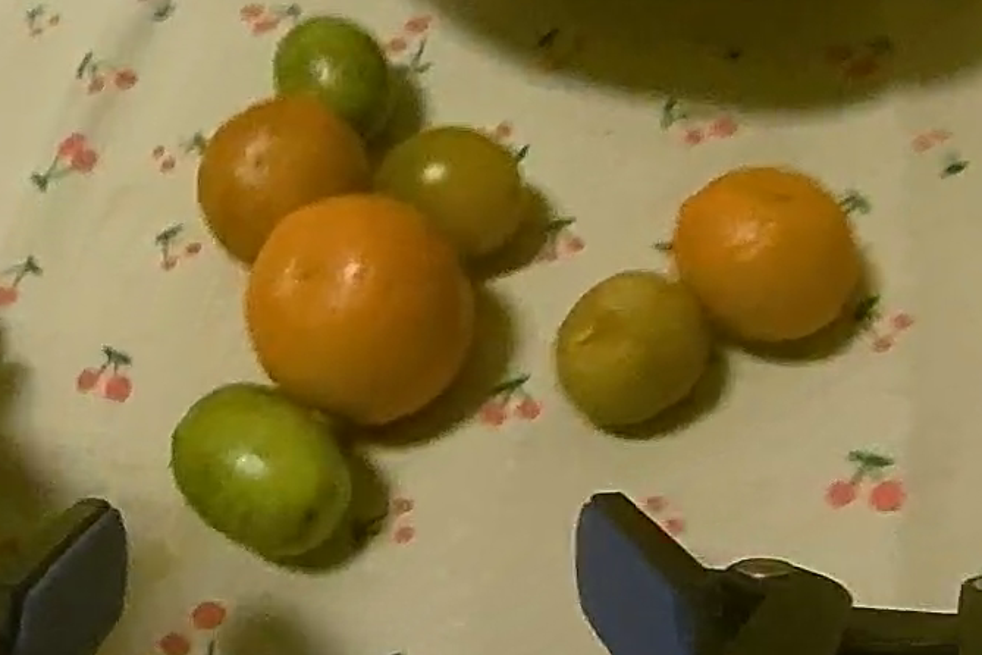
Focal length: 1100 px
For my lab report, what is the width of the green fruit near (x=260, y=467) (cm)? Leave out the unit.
3.6

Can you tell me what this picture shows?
Several round orange, green and yellowish fruits sit on a pale cherry-patterned cloth, with gripper jaws visible at the bottom edge.

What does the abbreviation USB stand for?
Universal Serial Bus.

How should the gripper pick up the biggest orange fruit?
Gently, around its middle.

